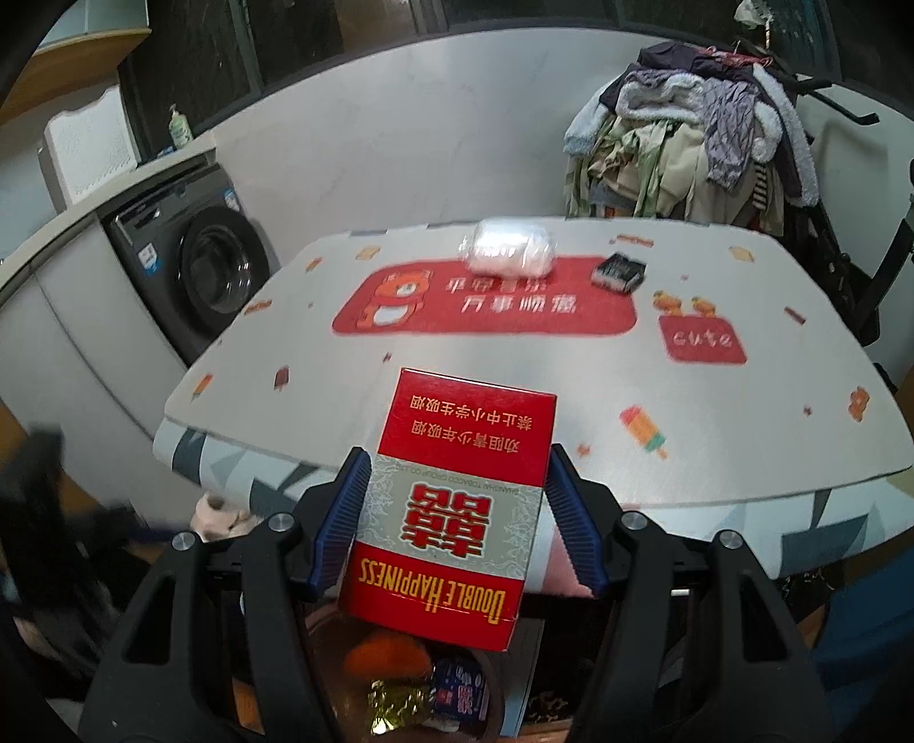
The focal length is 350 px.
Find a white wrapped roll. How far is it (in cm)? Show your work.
Location: (508, 245)
Opposite edges: (467, 243), (555, 255)
Size in pixels = √((555 - 467)² + (255 - 243)²) = 89 px
Physical size ≈ 10.8 cm
Depth = focal length · physical size / size in pixels = 350 · 10.8 / 89 = 42.5 cm
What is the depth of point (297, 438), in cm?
31.4
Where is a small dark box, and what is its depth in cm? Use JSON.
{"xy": [619, 271], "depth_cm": 38.0}
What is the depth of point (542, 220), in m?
0.576
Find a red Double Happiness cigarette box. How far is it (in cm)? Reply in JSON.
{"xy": [451, 503], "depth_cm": 10.0}
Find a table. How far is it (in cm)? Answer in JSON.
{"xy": [457, 355], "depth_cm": 35.5}
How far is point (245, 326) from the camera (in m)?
0.507
